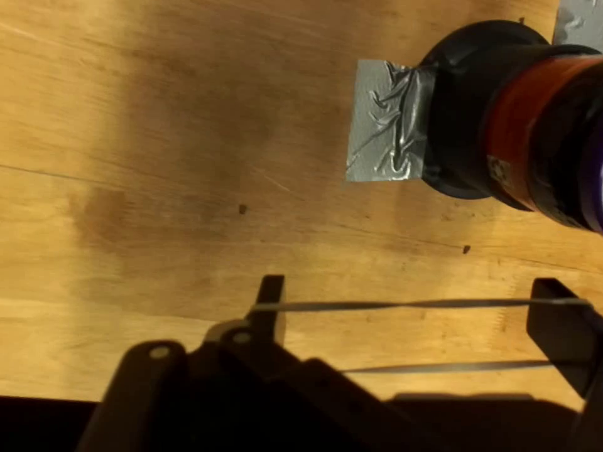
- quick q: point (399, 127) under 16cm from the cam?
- no
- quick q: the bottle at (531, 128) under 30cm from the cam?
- yes
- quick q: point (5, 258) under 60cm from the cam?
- yes
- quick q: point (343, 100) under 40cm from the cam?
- yes
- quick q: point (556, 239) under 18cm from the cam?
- no
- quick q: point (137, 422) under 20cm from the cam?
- yes
